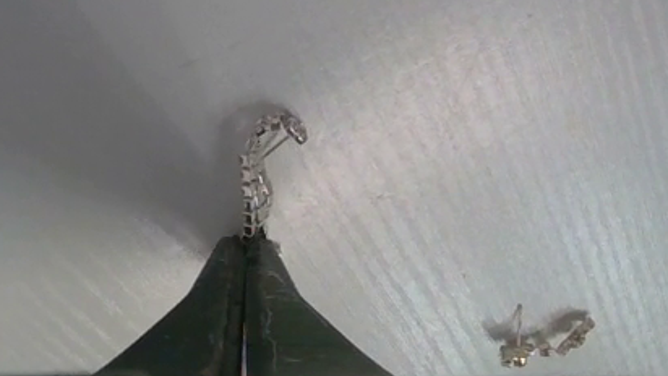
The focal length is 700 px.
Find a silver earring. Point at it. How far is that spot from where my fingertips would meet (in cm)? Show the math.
Where the fingertips would meet: pixel (246, 252), depth: about 14.9 cm
Silver earring: pixel (543, 336), depth: about 17.7 cm
Forward = object depth - fingertip depth = 17.7 - 14.9 = 2.8 cm
Right of the fingertips: about 7.6 cm
Down from the fingertips: about 2.5 cm
Straight-line distance = sqrt(forward^2 + right^2 + down^2) = sqrt(2.8^2 + 7.6^2 + 2.5^2) = 8.5 cm
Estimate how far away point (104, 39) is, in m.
0.124
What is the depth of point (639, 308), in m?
0.176
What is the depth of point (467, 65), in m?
0.135
